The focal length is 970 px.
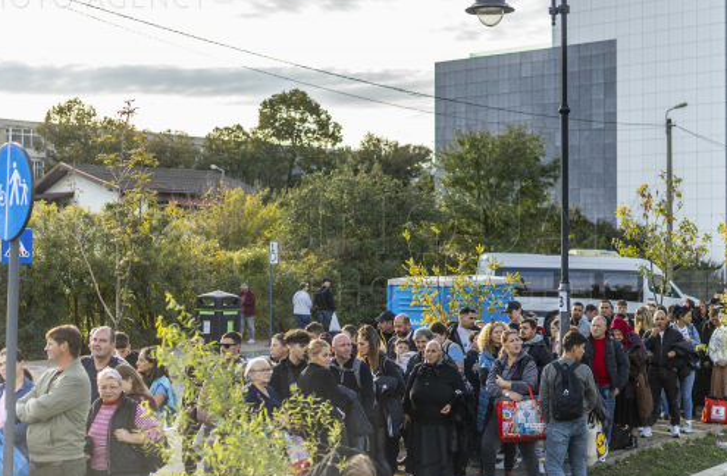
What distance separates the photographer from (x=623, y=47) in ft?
251

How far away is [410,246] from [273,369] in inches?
984

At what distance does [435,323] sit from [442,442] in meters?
2.77

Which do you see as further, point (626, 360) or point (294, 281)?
point (294, 281)

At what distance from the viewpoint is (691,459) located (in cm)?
1142

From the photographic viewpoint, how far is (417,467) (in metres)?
9.75

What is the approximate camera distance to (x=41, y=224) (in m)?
24.4

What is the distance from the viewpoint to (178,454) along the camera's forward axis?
5.51 metres

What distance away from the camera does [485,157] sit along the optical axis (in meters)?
43.7

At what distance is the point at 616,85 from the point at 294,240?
49451mm

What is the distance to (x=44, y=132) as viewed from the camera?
6968 cm

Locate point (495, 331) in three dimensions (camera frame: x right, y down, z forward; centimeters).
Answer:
(145, 103, 1055)

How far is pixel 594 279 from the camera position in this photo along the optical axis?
93.8 feet

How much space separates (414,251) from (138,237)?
1379 cm

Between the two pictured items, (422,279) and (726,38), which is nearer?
(422,279)

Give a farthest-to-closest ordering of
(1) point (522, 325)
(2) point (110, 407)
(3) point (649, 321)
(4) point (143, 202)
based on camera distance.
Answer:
(4) point (143, 202), (3) point (649, 321), (1) point (522, 325), (2) point (110, 407)

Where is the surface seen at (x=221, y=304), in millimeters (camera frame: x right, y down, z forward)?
(-3385, 1612, 23889)

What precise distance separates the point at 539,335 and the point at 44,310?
53.0ft

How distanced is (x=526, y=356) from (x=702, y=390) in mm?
6202

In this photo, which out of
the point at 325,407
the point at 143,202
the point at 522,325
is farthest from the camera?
the point at 143,202

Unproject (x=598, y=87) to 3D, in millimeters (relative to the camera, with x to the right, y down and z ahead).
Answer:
(19227, -12357, 77980)

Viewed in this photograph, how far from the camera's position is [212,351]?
5.03m

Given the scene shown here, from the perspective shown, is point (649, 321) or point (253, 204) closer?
point (649, 321)
